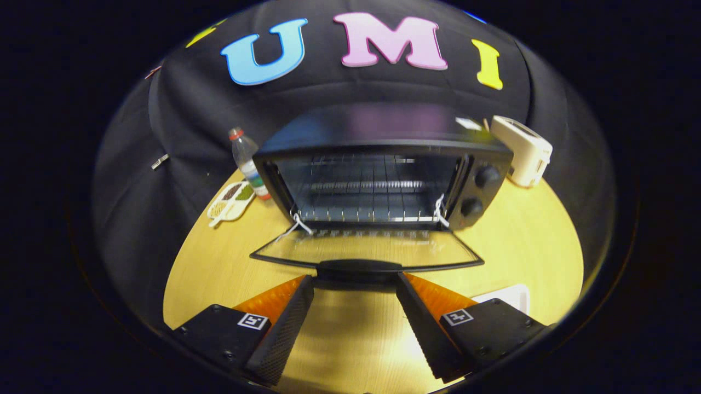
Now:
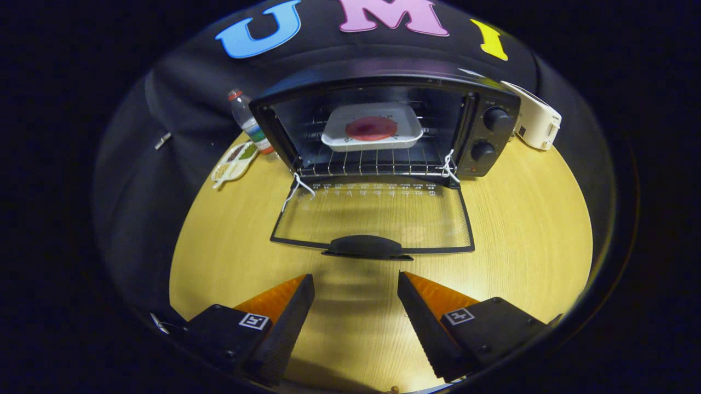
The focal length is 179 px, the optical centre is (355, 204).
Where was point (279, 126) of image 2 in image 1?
[280, 181]
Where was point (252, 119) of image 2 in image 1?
[251, 163]
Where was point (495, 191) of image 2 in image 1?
[482, 239]
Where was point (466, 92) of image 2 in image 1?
[461, 155]
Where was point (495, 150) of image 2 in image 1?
[483, 206]
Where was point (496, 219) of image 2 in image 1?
[483, 265]
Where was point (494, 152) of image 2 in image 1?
[482, 207]
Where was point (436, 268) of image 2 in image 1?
hidden
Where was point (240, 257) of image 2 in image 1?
[238, 298]
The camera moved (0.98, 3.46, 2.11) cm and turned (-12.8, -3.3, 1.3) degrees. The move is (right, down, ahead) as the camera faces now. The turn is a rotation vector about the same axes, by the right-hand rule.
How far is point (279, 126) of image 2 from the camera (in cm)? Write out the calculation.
Same point in image 1: (280, 181)
Lens distortion: too large to triangulate
Estimated depth ≈ 21.0 cm
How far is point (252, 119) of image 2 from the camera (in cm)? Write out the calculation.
Same point in image 1: (251, 163)
Lens distortion: too large to triangulate
Estimated depth ≈ 25.7 cm
